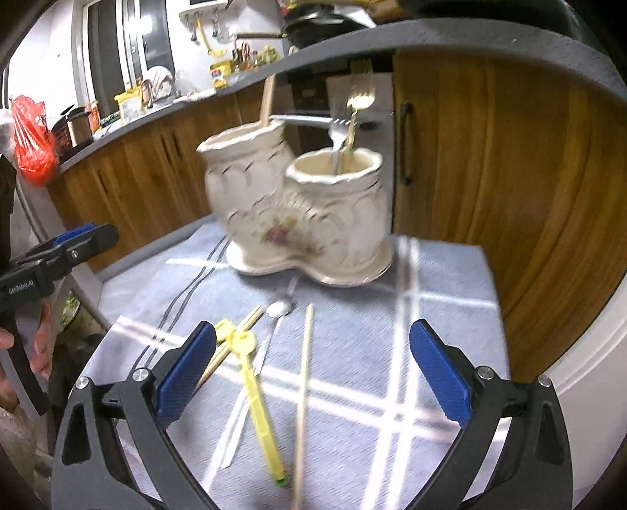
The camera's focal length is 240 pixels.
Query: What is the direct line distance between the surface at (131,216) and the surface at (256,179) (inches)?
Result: ~51.7 inches
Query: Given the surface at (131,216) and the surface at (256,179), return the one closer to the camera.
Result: The surface at (256,179)
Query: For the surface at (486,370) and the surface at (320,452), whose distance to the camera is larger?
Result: The surface at (320,452)
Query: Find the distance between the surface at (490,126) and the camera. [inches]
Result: ~8.5 inches
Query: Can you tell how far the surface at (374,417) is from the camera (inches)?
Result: ~5.6 inches
